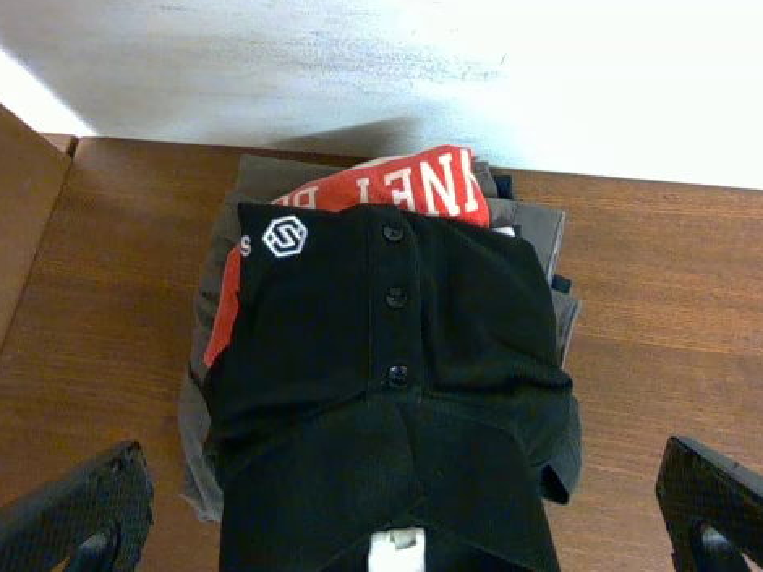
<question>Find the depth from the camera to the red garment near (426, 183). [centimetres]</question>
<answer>34.5</answer>
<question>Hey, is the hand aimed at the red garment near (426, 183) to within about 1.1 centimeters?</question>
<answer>No</answer>
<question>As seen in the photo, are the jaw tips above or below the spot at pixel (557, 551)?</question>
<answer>Above</answer>
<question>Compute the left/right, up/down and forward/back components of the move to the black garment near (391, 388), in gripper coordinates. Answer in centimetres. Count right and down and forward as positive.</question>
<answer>-0.8, 9.4, 14.5</answer>
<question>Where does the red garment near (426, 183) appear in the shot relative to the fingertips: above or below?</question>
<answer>Above</answer>
